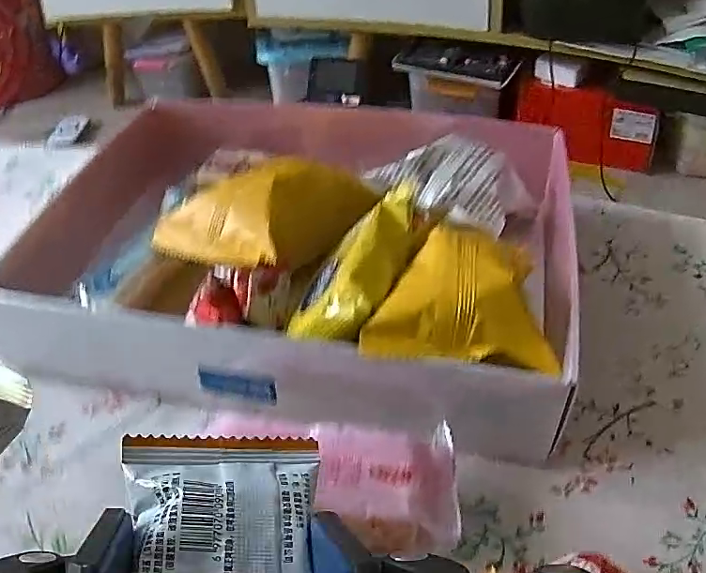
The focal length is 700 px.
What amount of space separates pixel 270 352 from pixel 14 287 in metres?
0.137

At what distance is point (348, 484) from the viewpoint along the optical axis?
221 mm

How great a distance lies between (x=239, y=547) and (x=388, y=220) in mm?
185

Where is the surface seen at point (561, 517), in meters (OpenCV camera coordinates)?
(0.080, 0.082, 0.240)

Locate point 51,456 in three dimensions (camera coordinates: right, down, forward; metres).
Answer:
(-0.123, 0.069, 0.261)

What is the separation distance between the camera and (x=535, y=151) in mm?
380

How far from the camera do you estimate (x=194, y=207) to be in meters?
0.315

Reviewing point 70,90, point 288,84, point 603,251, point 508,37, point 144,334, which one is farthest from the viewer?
point 70,90

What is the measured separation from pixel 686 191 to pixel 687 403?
0.849m

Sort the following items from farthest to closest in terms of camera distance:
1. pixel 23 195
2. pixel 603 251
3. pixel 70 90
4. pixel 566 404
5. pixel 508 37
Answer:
pixel 70 90
pixel 508 37
pixel 23 195
pixel 603 251
pixel 566 404

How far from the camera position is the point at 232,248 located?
29.7 centimetres

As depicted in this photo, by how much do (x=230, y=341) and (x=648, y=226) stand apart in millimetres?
263

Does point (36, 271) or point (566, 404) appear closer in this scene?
point (566, 404)

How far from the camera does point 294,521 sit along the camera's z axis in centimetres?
13.3

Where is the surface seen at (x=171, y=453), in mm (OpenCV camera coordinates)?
(-38, 36, 142)

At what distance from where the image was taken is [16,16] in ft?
3.914

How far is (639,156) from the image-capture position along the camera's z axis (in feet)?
3.366

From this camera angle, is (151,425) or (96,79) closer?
(151,425)

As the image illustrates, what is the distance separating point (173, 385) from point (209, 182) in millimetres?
144

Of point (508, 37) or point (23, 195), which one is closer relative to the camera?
point (23, 195)

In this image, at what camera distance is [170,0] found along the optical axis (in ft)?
3.389

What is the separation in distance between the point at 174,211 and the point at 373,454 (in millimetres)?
179

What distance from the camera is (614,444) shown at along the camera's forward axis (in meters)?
0.266
